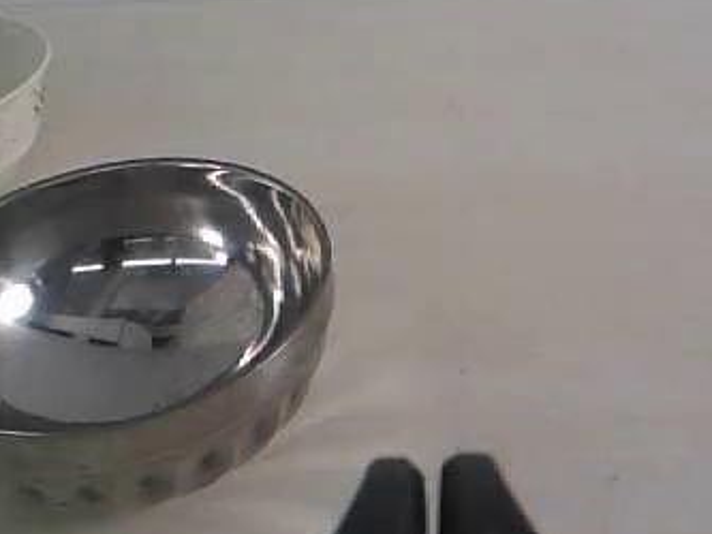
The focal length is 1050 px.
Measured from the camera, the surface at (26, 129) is 509 mm away.
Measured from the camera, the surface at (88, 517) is 342 mm away.
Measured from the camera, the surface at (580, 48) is 581 mm away.
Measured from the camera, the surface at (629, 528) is 316 mm away.
